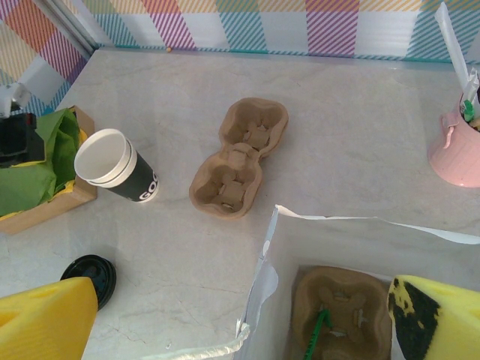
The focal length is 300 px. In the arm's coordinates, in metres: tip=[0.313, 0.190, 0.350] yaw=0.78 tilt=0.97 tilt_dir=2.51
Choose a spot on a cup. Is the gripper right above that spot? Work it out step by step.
Cup: at (114, 175)
Going straight down, the gripper lands at: (298, 325)
Error right in the image ~ -0.238 m
Error up in the image ~ 0.195 m
Image right, in the arm's axes = (cos(yaw), sin(yaw)) = (cos(0.78), sin(0.78)) = (0.711, 0.703)
Image up, in the arm's axes = (-sin(yaw), cos(yaw)) = (-0.703, 0.711)
Move = error right * image right + error up * image up = -0.238 * (0.711, 0.703) + 0.195 * (-0.703, 0.711) = (-0.306, -0.029) m
Goal = tip + move = (0.313, 0.190) + (-0.306, -0.029) = (0.007, 0.161) m
Length of the move = sqrt((-0.306)**2 + (-0.029)**2) = 0.307 m
Lined up (within 0.02 m)? 0.307 >= 0.02, so no
